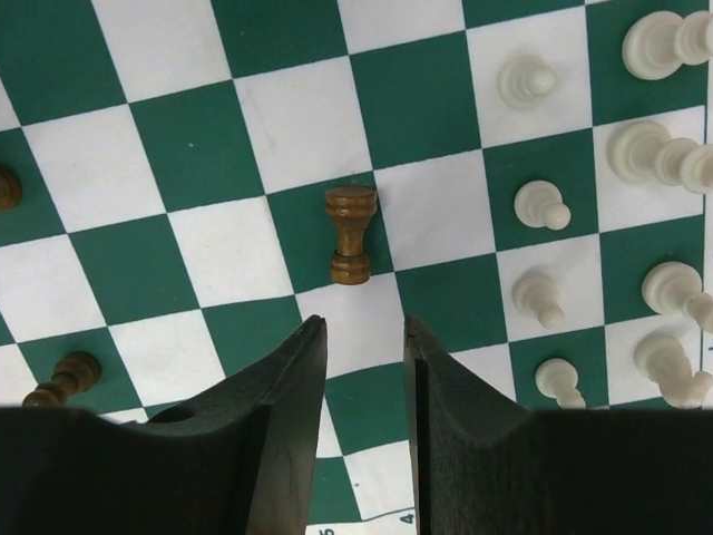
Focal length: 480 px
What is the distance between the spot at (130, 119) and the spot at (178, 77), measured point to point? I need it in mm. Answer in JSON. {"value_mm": 22}
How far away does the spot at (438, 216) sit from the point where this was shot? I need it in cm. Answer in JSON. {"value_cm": 16.5}
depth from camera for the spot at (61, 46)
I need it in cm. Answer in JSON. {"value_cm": 15.3}
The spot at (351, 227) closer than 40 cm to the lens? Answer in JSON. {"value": true}
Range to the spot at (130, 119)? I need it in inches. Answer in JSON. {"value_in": 6.3}
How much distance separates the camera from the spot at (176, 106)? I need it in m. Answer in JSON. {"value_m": 0.156}
